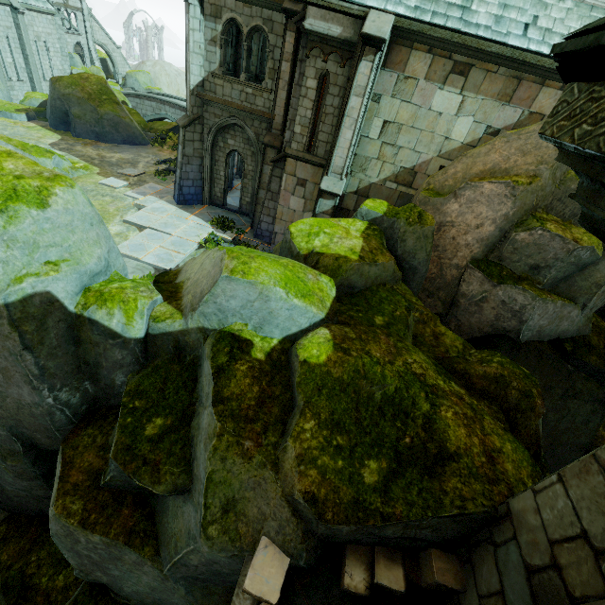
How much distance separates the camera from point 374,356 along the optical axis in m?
4.47

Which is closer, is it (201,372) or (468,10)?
(201,372)

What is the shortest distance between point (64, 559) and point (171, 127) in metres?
28.6

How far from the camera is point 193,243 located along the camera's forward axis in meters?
12.8

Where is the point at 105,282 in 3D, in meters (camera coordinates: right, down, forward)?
(-3.37, -0.35, 5.18)

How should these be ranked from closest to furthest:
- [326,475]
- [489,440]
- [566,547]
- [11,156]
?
1. [566,547]
2. [326,475]
3. [489,440]
4. [11,156]

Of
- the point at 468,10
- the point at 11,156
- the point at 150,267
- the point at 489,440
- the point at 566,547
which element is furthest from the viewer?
the point at 150,267

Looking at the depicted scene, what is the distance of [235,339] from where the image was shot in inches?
184

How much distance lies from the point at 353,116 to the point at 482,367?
8.38 m

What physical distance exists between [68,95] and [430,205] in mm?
24819

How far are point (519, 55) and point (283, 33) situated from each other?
7.89 m

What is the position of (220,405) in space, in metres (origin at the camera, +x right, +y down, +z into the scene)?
(-1.05, 1.32, 3.90)

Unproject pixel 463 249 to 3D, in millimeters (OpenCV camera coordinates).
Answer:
(4550, -1508, 8539)

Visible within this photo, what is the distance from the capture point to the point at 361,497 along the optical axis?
3352 millimetres

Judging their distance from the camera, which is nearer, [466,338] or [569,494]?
[569,494]

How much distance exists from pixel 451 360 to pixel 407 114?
8.40 meters

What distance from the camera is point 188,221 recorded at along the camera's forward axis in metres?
14.2

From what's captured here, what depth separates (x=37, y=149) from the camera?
14.8 m

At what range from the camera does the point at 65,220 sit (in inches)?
174

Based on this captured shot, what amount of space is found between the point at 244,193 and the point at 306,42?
22.7 ft

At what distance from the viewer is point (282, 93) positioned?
12023 millimetres

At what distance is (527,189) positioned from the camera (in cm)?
757

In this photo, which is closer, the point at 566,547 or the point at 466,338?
the point at 566,547
